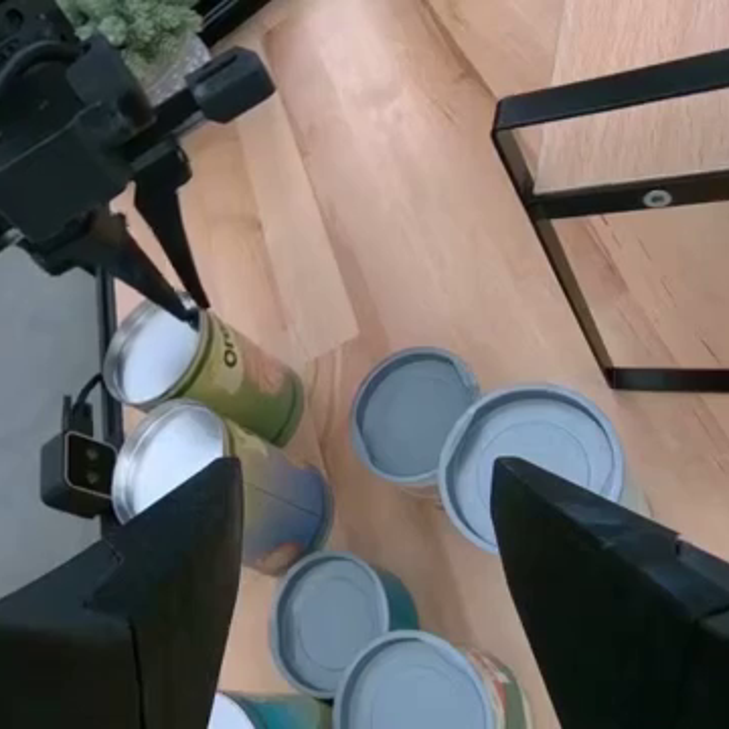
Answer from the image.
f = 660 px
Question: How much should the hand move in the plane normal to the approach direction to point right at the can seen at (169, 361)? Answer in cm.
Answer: Go 8.6cm to the left and 5.8cm down.

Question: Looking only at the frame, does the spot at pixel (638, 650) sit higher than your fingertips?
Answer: No.

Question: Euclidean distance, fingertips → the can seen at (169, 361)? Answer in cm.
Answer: Close to 24.2cm.

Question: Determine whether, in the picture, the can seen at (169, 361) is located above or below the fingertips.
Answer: In the picture, the can seen at (169, 361) is above the fingertips.

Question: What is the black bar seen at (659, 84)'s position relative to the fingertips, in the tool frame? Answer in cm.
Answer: 7.0cm to the right, 6.5cm up and 7.1cm forward.

